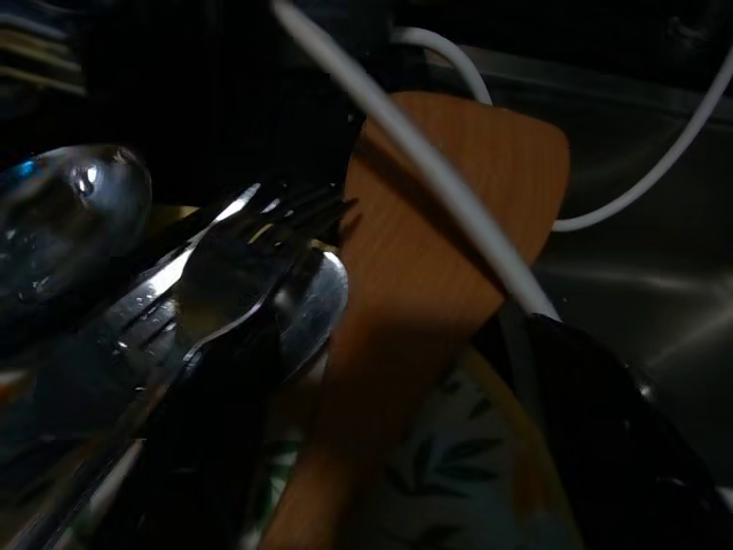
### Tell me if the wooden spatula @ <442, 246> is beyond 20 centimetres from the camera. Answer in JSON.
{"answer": false}

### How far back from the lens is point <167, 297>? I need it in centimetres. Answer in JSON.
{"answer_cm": 11.6}

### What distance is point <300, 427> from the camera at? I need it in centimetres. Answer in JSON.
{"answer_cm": 10.8}

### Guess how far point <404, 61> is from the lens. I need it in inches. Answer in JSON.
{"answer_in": 11.0}

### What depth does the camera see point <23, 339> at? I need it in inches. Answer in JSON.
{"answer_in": 4.4}

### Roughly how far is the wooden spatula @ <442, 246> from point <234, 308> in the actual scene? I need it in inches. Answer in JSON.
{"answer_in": 2.3}

